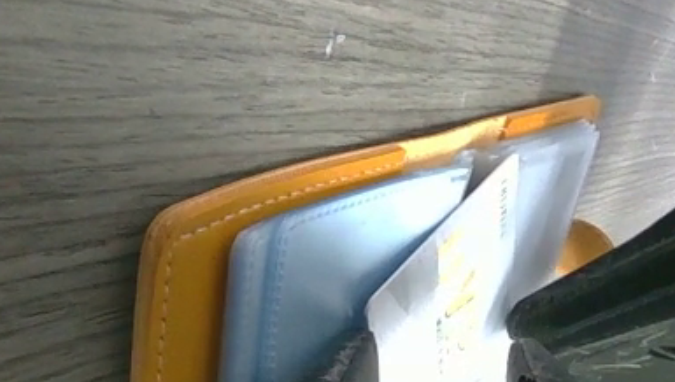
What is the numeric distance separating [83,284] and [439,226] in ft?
0.26

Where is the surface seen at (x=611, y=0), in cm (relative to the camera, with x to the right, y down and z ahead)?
(7.6, -5.3, 20.5)

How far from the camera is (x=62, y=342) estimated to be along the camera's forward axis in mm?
102

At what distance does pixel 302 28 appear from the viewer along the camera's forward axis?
4.53 inches

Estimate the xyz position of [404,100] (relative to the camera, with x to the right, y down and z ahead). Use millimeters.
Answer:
(13, -17, 143)

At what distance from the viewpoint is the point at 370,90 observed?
0.439 ft

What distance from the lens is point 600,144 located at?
0.25 m

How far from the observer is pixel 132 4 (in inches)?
3.63

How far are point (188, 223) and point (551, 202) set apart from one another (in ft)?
0.41

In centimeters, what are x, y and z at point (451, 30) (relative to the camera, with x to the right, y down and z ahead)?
(2.2, -3.1, 14.7)

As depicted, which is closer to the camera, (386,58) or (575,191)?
(386,58)

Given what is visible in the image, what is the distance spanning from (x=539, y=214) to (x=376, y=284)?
7.2 centimetres

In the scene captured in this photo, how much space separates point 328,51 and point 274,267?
1.36 inches

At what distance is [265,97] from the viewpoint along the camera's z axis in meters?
0.12

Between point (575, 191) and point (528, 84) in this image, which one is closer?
point (528, 84)

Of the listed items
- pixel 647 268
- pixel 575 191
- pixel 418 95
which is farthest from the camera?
pixel 575 191

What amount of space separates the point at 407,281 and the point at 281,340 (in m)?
0.04

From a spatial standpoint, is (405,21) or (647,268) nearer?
(405,21)

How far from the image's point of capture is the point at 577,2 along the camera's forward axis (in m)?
0.19

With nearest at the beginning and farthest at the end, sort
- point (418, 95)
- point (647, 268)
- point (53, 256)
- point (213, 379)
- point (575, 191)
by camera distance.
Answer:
point (53, 256) → point (213, 379) → point (418, 95) → point (647, 268) → point (575, 191)

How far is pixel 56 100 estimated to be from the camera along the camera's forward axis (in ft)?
0.29

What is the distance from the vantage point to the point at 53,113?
0.09 metres

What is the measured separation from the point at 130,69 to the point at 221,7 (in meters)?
0.01
